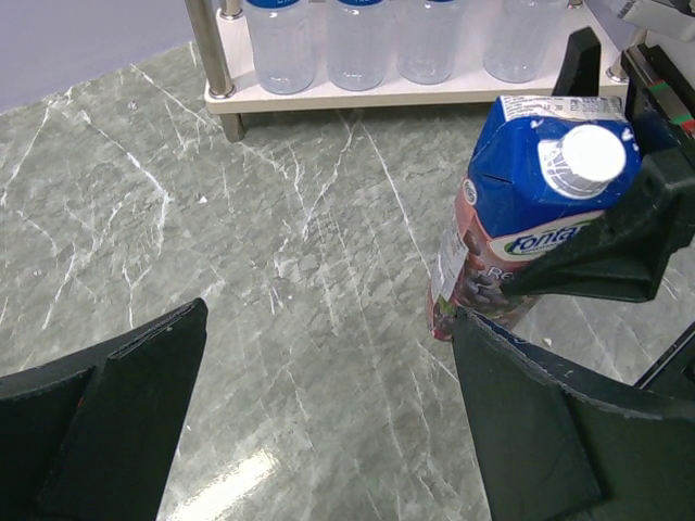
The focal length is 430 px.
Distance to the camera of the bottle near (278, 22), compared with the white cap near (590, 156): farther.
To place the white cap near (590, 156) at the bottle, the robot would have to move it horizontally to the left in the image.
Toward the bottle, the white cap near (590, 156) must move in the image in this vertical direction: up.
